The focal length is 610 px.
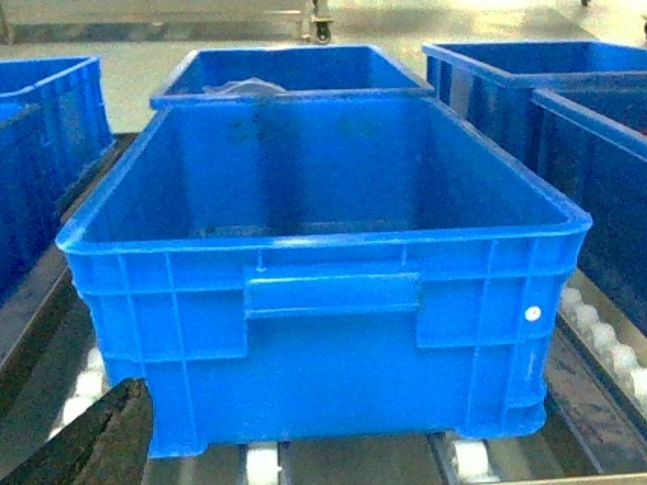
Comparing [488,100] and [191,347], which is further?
[488,100]

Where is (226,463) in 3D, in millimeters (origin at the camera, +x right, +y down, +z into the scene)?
(-69, 158, 421)

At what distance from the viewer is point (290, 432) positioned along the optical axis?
0.423 meters

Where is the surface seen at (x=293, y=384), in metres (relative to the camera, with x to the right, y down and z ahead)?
(-0.020, 0.096, 0.403)

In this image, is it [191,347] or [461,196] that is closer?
[191,347]

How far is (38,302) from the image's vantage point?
59.1 centimetres

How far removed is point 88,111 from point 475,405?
2.794ft

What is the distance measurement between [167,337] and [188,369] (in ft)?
0.093

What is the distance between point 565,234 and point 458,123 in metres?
0.292

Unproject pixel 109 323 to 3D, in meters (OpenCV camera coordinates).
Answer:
(-0.132, 0.051, 0.371)

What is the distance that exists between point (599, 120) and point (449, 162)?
0.507 feet

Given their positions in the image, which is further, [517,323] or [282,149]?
[282,149]

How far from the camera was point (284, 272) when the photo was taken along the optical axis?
35.5 centimetres

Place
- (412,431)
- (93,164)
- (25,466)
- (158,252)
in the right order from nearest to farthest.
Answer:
(25,466)
(158,252)
(412,431)
(93,164)

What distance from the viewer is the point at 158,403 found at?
0.388m

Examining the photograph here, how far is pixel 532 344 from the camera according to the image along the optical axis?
40.9 cm

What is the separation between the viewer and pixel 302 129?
0.776m

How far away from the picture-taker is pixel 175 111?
29.46 inches

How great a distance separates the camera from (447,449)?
44.2 cm

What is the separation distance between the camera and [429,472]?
43.2cm

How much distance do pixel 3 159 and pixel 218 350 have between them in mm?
427

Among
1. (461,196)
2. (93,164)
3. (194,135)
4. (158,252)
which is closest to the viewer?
(158,252)

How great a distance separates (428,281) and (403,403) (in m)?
0.103
